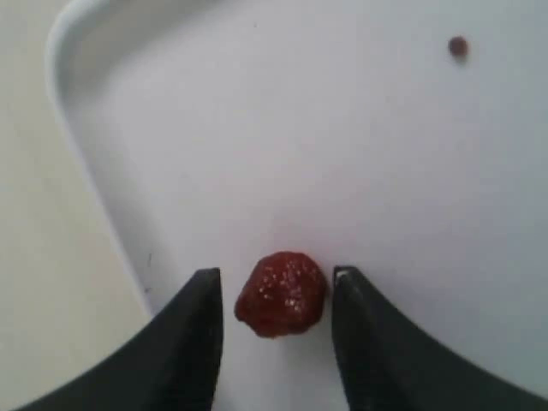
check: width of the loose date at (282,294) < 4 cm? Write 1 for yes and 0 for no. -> 1
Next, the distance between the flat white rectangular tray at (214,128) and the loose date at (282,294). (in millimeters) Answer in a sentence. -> A straight line from the flat white rectangular tray at (214,128) to the loose date at (282,294) would be 54 mm long.
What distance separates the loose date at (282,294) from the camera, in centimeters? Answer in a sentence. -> From where the picture was taken, the loose date at (282,294) is about 12.2 cm away.
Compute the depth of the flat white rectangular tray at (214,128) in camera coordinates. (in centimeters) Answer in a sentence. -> The flat white rectangular tray at (214,128) appears at a camera distance of 13.0 cm.
